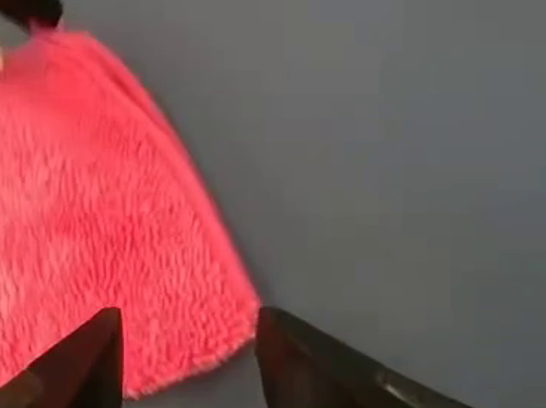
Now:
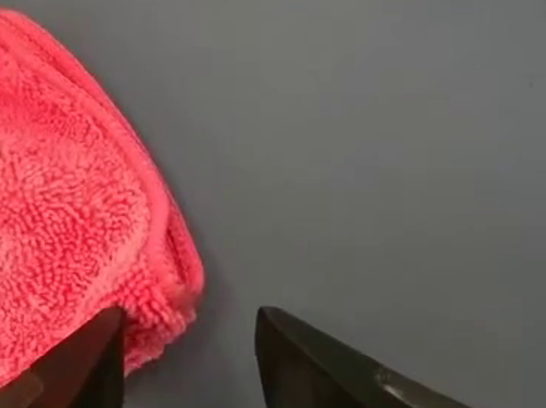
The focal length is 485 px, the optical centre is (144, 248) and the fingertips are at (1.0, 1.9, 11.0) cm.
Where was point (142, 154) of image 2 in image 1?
[188, 165]
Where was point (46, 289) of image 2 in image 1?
[100, 286]
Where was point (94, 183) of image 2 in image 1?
[144, 192]
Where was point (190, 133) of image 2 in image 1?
[231, 147]
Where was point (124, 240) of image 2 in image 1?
[168, 243]
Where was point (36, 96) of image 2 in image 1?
[97, 114]
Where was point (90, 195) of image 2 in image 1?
[139, 203]
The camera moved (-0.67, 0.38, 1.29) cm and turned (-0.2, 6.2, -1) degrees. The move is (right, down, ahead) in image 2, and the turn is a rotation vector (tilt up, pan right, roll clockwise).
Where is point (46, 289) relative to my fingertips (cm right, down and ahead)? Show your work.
Same point in image 1: (100, 286)
Lens distortion: small
With the camera's turn undone = (100, 286) rotated by (0.2, -6.2, 1) degrees = (46, 284)
Disparity in y = 284 − 289 = -5 px, too small to triangulate
Estimated depth ≈ 13.5 cm
Right of the camera = (x − centre x) × depth ÷ focal length = (46 − 144) × 13.5 ÷ 485 = -2.7 cm
Down from the camera = (y − centre y) × depth ÷ focal length = (289 − 248) × 13.5 ÷ 485 = 1.1 cm
Offset = (right, down, depth) − fingertips = (-2.7, 1.1, 13.5) − (1.0, 1.9, 11.0) = (-3.7, -0.8, 2.5) cm
Between the fingers? no
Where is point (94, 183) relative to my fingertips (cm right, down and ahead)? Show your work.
Same point in image 1: (144, 192)
Lens distortion: small
With the camera's turn undone = (144, 192) rotated by (0.2, -6.2, 1) degrees = (92, 190)
Disparity in y = 190 − 183 = 7 px, too small to triangulate
Estimated depth ≈ 13.8 cm
Right of the camera = (x − centre x) × depth ÷ focal length = (94 − 144) × 13.8 ÷ 485 = -1.4 cm
Down from the camera = (y − centre y) × depth ÷ focal length = (183 − 248) × 13.8 ÷ 485 = -1.8 cm
Offset = (right, down, depth) − fingertips = (-1.4, -1.8, 13.8) − (1.0, 1.9, 11.0) = (-2.4, -3.7, 2.8) cm
Between the fingers? no
